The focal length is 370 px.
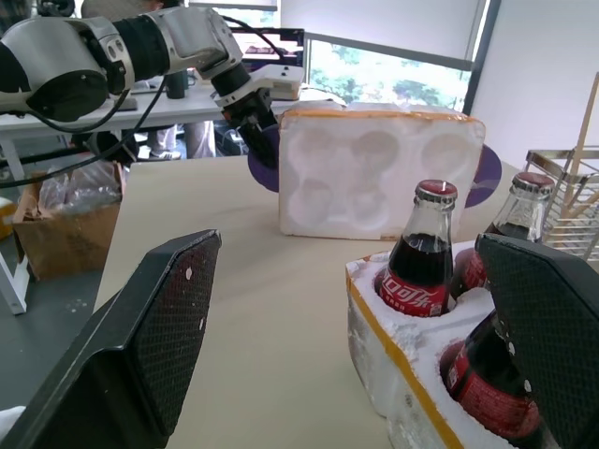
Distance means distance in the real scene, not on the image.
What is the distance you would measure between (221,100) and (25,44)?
209 mm

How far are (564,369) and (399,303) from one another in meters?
0.209

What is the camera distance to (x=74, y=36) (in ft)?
1.028

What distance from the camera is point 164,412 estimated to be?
0.065m

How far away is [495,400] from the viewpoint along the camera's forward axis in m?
0.196

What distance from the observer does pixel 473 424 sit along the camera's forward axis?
18.9 cm

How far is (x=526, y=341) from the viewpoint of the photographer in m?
0.079

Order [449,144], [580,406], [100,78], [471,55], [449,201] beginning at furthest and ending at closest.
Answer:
[471,55], [449,144], [100,78], [449,201], [580,406]

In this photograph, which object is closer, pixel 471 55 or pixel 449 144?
pixel 449 144

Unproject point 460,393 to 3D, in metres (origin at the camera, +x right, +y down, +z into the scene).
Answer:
(0.096, 0.098, 0.211)

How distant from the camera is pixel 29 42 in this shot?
29.4cm

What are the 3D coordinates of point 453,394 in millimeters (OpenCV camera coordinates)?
(93, 101, 215)

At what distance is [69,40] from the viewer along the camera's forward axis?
308 mm

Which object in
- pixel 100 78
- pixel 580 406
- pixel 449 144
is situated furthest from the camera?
pixel 449 144

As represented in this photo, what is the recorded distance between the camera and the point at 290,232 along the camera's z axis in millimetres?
526

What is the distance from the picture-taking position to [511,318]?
86mm

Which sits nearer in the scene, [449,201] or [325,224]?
[449,201]

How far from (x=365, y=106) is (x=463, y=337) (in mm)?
309

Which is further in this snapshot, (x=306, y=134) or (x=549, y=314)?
(x=306, y=134)

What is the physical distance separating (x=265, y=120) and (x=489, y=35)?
84.9cm

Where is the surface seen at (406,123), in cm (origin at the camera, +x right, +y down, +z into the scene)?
(13.3, -12.0, 43.7)

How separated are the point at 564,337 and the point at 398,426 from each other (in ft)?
0.719

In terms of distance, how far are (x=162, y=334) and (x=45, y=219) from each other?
1.655 metres
